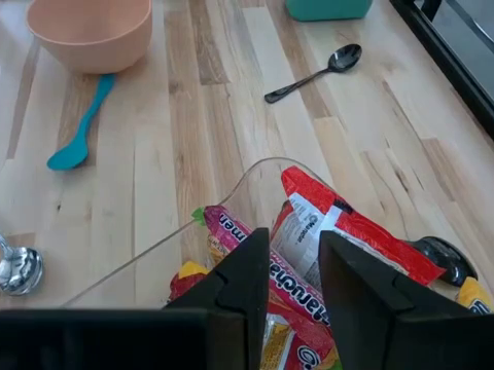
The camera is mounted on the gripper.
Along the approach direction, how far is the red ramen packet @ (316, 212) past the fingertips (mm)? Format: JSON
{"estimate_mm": 107}
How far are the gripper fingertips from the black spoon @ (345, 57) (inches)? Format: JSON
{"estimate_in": 17.2}
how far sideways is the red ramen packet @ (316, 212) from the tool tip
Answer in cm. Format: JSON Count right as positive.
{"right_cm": 2.4}
